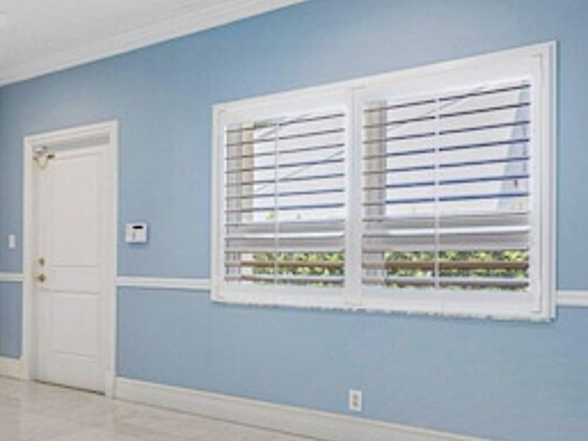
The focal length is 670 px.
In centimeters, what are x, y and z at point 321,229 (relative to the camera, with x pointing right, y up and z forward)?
(14, -7, 433)

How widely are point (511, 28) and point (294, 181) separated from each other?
143cm

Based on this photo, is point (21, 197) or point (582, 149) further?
point (21, 197)

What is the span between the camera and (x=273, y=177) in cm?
454

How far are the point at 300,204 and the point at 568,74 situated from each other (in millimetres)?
1555

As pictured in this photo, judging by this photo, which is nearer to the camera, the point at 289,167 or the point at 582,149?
the point at 582,149

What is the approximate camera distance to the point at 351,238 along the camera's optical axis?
13.8 ft

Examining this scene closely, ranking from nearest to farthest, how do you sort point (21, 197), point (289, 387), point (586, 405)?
point (586, 405)
point (289, 387)
point (21, 197)

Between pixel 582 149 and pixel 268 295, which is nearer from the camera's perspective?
pixel 582 149

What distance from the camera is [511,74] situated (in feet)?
12.8

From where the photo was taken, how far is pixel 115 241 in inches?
208

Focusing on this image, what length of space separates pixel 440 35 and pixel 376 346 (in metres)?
1.78

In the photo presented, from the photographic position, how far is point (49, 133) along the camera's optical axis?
5755 mm

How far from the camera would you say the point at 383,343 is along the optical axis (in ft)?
13.4

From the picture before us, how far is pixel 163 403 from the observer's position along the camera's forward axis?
193 inches

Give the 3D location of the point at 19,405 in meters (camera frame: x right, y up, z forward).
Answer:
(-2.11, -1.42, 4.77)

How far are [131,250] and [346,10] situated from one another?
2314 mm

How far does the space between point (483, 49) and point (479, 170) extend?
644 mm

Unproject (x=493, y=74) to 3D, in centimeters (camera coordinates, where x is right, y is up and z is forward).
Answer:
(99, 75, 392)

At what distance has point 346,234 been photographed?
4240mm

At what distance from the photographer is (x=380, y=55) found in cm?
423

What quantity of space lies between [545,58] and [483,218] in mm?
834

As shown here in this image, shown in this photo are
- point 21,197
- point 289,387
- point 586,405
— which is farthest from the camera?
point 21,197
